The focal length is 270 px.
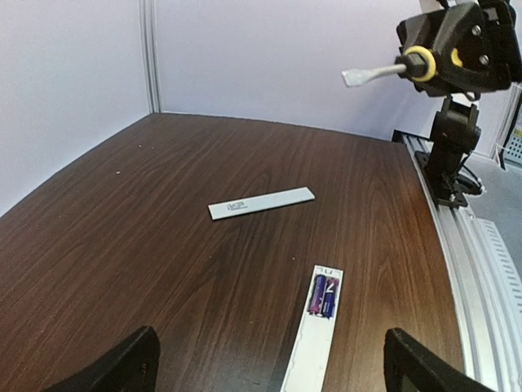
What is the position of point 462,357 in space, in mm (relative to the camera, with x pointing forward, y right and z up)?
(194, 191, -151)

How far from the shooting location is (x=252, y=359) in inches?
8.18

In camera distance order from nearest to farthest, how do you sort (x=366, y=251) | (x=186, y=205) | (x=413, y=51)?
1. (x=413, y=51)
2. (x=366, y=251)
3. (x=186, y=205)

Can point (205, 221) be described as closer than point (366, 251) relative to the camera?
No

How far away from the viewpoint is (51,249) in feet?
0.954

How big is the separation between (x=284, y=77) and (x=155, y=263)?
557mm

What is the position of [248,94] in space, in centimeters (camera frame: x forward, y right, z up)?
(70.3, -5.3, 29.6)

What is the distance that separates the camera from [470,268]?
28.6 cm

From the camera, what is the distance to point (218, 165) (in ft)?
1.565

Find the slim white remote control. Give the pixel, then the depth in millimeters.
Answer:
[311, 359], 188 millimeters

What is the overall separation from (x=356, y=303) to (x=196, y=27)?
746 mm

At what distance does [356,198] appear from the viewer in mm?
405

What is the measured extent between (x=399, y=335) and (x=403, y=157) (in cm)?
53.8

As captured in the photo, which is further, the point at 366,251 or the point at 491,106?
the point at 491,106

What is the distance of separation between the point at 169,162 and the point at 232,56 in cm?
36.8

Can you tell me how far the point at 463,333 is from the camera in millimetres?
216

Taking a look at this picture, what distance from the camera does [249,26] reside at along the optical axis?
1.953 ft

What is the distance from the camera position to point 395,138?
25.69 inches
